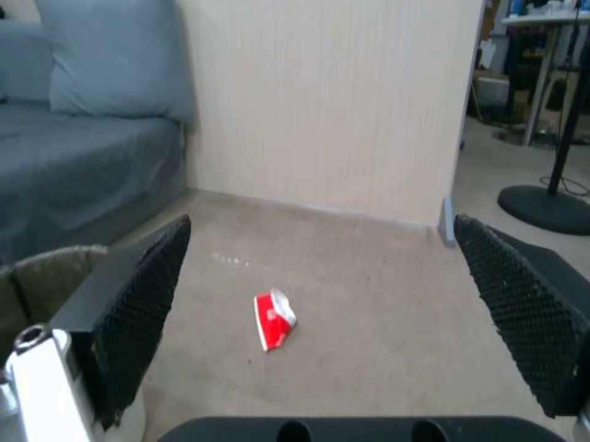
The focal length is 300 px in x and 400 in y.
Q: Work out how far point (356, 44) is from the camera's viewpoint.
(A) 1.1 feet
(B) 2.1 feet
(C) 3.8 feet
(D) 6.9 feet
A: (C) 3.8 feet
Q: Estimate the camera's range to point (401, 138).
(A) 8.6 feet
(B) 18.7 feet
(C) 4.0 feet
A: (C) 4.0 feet
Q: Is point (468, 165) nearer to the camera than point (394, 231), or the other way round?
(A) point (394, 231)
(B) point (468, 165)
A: (A) point (394, 231)
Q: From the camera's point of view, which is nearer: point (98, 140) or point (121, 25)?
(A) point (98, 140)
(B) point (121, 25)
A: (A) point (98, 140)
